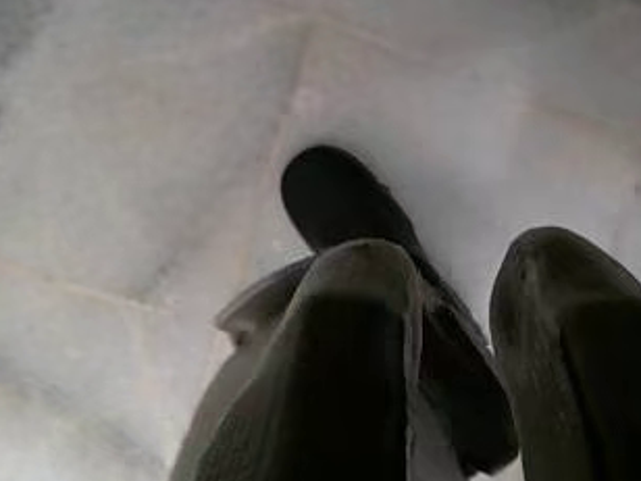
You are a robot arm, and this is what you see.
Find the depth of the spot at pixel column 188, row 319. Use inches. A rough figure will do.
About 26in from the camera.
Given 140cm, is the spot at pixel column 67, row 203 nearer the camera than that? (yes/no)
Yes
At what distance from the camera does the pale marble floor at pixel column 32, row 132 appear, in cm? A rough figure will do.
Close to 65cm.
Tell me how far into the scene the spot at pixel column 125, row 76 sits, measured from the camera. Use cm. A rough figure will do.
I'd say 64cm.
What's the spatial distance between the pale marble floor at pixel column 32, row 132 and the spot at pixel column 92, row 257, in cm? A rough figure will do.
Straight line: 10cm.
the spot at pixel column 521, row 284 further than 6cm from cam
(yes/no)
Yes
